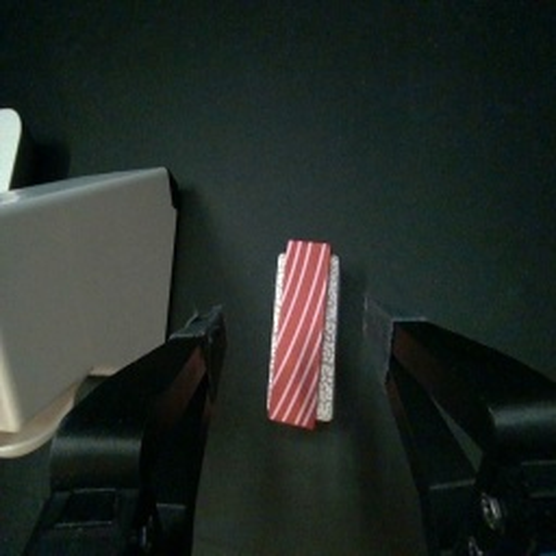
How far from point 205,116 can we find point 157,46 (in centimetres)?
6.9

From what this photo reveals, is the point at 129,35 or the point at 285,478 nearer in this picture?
the point at 285,478

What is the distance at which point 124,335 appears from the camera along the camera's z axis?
178 millimetres

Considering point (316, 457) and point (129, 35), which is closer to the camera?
point (316, 457)

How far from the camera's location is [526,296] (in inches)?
7.29

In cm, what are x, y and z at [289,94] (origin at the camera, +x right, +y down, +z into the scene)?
(0.7, -9.5, 23.7)

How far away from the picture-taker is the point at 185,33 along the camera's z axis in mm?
267

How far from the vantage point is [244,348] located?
0.714 feet

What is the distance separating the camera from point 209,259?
0.231 m

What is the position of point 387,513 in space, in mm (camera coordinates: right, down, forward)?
(59, 97, 185)

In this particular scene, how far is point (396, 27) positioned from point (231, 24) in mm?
121

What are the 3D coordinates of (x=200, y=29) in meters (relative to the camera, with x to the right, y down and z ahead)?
(-0.062, -0.145, 0.264)

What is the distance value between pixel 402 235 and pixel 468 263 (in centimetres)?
3.8

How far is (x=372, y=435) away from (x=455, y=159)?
133 millimetres

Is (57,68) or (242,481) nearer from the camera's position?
(242,481)

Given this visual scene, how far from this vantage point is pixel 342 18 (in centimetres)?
23.8

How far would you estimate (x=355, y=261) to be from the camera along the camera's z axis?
0.209 metres

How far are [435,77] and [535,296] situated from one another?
116 millimetres

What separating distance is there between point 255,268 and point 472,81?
6.37 inches

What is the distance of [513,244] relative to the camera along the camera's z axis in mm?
191

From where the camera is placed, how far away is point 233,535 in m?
0.202
